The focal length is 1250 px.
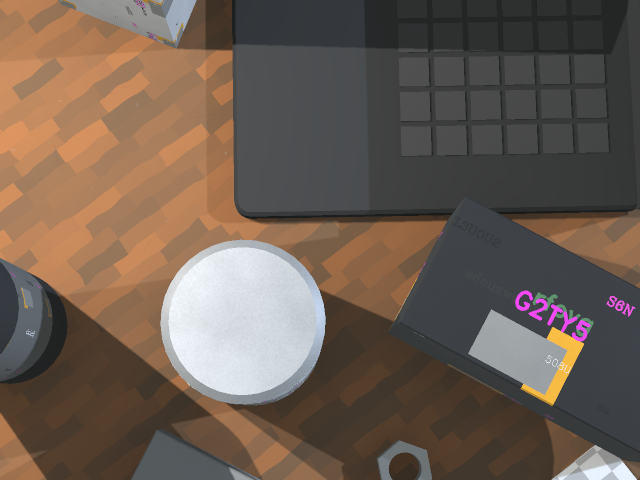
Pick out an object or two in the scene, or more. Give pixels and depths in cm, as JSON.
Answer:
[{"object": "can", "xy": [243, 322], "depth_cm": 55.8}]

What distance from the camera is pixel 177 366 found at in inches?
21.93

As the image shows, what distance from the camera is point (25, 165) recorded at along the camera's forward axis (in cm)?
67.8

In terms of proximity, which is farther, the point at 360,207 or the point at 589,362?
the point at 360,207

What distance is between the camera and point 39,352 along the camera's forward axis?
0.616 m

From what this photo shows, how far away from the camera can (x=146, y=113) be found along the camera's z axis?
682mm

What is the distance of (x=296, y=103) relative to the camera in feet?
2.204

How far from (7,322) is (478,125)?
0.275 meters

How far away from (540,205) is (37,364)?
275mm

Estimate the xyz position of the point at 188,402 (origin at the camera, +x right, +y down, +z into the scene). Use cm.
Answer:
(-7.0, 8.6, 66.1)

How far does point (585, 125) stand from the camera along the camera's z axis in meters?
0.671

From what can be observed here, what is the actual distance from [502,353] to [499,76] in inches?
6.54

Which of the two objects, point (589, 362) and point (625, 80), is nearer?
point (589, 362)

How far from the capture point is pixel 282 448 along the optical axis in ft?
2.161

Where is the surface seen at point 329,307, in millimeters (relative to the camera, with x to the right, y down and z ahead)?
(5, 36, 669)

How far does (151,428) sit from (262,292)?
14.0cm

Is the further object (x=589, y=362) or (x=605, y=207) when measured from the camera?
(x=605, y=207)

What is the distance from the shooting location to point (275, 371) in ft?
1.820
